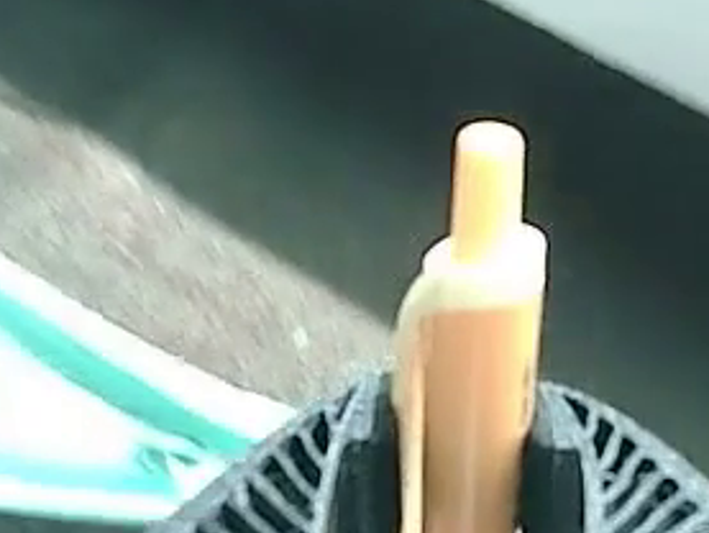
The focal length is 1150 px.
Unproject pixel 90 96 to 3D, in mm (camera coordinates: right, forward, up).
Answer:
(-102, 474, 67)

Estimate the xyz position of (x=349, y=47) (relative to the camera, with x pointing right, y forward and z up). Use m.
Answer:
(-0.002, 0.495, 0.093)

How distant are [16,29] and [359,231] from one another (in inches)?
6.53

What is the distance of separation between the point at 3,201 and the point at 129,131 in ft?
0.172

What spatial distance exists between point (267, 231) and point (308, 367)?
0.194ft

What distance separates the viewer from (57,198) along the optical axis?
0.447 meters

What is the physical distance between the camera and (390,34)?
50.2 centimetres

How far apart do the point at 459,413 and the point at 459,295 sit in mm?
13

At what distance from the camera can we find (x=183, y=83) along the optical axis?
479mm

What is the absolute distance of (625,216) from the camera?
452 mm

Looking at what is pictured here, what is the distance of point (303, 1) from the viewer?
0.510 meters

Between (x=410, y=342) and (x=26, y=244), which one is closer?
(x=410, y=342)

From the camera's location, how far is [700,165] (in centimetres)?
46.8

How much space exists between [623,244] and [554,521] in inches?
13.01

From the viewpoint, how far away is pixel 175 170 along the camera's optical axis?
456 mm

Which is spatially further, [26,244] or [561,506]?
[26,244]

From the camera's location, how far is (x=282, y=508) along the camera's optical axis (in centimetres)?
11.6

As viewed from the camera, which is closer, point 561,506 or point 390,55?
point 561,506

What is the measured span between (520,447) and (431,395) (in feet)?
0.040

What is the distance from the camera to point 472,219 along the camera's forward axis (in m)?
0.124

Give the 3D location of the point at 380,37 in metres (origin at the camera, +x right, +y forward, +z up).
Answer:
(0.011, 0.500, 0.099)
